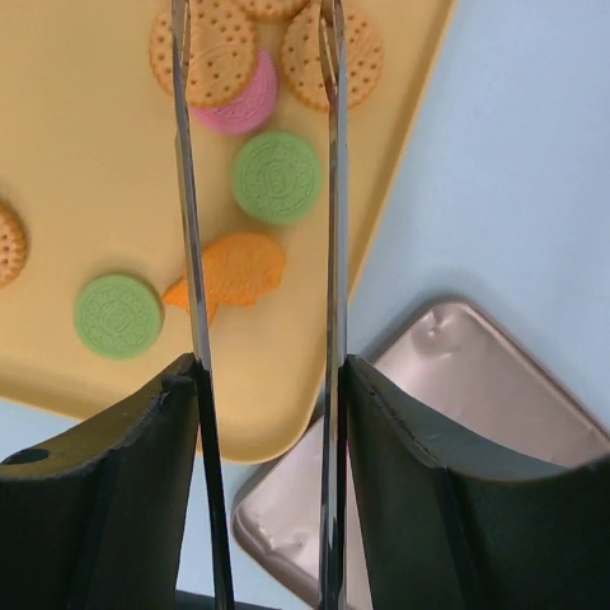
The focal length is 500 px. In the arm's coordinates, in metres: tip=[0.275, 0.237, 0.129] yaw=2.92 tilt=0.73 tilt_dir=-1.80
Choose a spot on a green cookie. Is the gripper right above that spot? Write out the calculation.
Green cookie: at (276, 172)
Spot straight below the gripper: (271, 309)
Error right in the picture ≈ 0.002 m
Error up in the picture ≈ 0.067 m
Picture right, in the arm's axes = (cos(yaw), sin(yaw)) = (cos(2.92), sin(2.92)) = (-0.976, 0.220)
Picture up, in the arm's axes = (-sin(yaw), cos(yaw)) = (-0.220, -0.976)
Move = error right × picture right + error up × picture up = 0.002 × (-0.976, 0.220) + 0.067 × (-0.220, -0.976) = (-0.017, -0.065) m
Target = tip + move = (0.275, 0.237) + (-0.017, -0.065) = (0.258, 0.172) m
Distance to move = √((-0.017)² + (-0.065)²) = 0.067 m
Lined up (within 0.02 m)? 0.067 ≥ 0.02, so no
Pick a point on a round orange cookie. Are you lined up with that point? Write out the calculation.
Round orange cookie: at (223, 66)
Spot straight below the gripper: (271, 309)
Error right in the picture ≈ -0.021 m
Error up in the picture ≈ 0.111 m
Picture right, in the arm's axes = (cos(yaw), sin(yaw)) = (cos(2.92), sin(2.92)) = (-0.976, 0.220)
Picture up, in the arm's axes = (-sin(yaw), cos(yaw)) = (-0.220, -0.976)
Move = error right × picture right + error up × picture up = -0.021 × (-0.976, 0.220) + 0.111 × (-0.220, -0.976) = (-0.004, -0.113) m
Target = tip + move = (0.275, 0.237) + (-0.004, -0.113) = (0.271, 0.124) m
Distance to move = √((-0.004)² + (-0.113)²) = 0.113 m
Lined up (within 0.02 m)? 0.113 ≥ 0.02, so no
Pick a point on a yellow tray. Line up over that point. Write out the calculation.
Yellow tray: at (42, 111)
Spot straight below the gripper: (271, 309)
Error right in the picture ≈ -0.108 m
Error up in the picture ≈ 0.098 m
Picture right, in the arm's axes = (cos(yaw), sin(yaw)) = (cos(2.92), sin(2.92)) = (-0.976, 0.220)
Picture up, in the arm's axes = (-sin(yaw), cos(yaw)) = (-0.220, -0.976)
Move = error right × picture right + error up × picture up = -0.108 × (-0.976, 0.220) + 0.098 × (-0.220, -0.976) = (0.084, -0.119) m
Target = tip + move = (0.275, 0.237) + (0.084, -0.119) = (0.359, 0.118) m
Distance to move = √(0.084² + (-0.119)²) = 0.146 m
Lined up before moving (within 0.02 m)? 0.146 ≥ 0.02, so no
